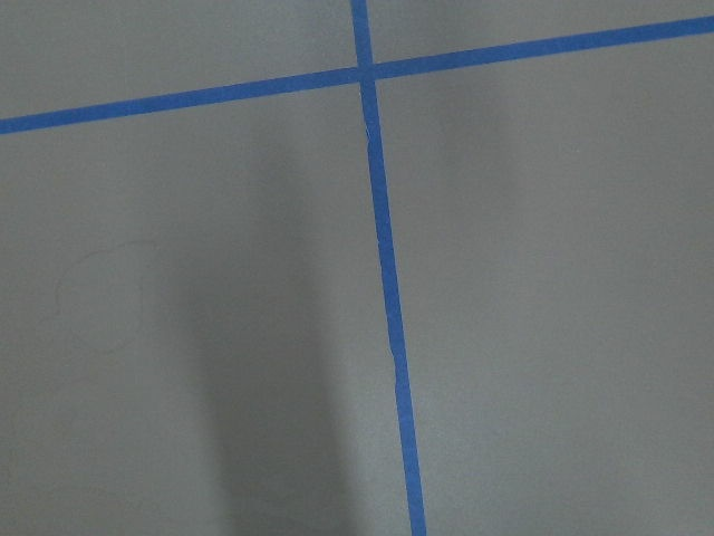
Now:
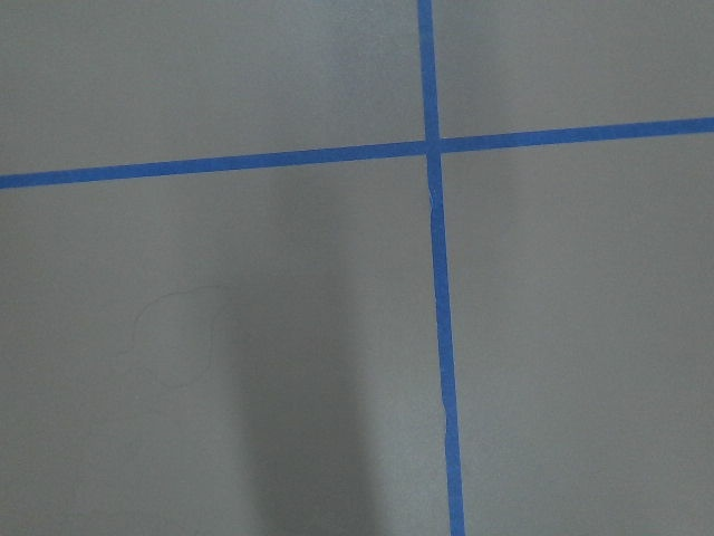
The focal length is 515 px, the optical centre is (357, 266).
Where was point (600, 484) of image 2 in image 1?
[561, 425]
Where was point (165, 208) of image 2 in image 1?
[83, 158]
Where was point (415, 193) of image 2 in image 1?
[350, 126]
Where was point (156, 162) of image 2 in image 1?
[69, 109]
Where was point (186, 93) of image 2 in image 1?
[96, 30]
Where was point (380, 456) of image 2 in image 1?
[329, 410]
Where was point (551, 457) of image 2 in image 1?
[508, 400]
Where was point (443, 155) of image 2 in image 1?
[378, 82]
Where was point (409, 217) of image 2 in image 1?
[346, 152]
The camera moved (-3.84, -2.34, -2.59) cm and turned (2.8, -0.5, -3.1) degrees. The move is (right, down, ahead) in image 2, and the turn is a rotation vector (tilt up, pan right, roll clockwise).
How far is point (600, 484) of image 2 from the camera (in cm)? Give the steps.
In image 1: (561, 425)
Lens distortion: small
With the camera's turn undone = (561, 425) rotated by (-2.8, 0.5, 3.1) degrees = (560, 465)
Disparity in x = 560 - 600 = -40 px
Pixels from centre = 560 - 357 = 203 px
Depth = (focal length * move right - pixels from centre * move ahead) / disparity = (515 * (-3.84) - 203 * (-2.59)) / (-40) = (-1977.6 - (-525.77)) / (-40) = -1451.83 / (-40) = 36.3 cm
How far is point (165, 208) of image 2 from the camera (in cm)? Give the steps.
In image 1: (83, 158)
Lens distortion: small
With the camera's turn undone = (83, 158) rotated by (-2.8, 0.5, 3.1) degrees = (97, 170)
Disparity in x = 97 - 165 = -68 px
Pixels from centre = 97 - 357 = -260 px
Depth = (focal length * move right - pixels from centre * move ahead) / disparity = (515 * (-3.84) - (-260) * (-2.59)) / (-68) = (-1977.6 - 673.4) / (-68) = -2651 / (-68) = 39.0 cm
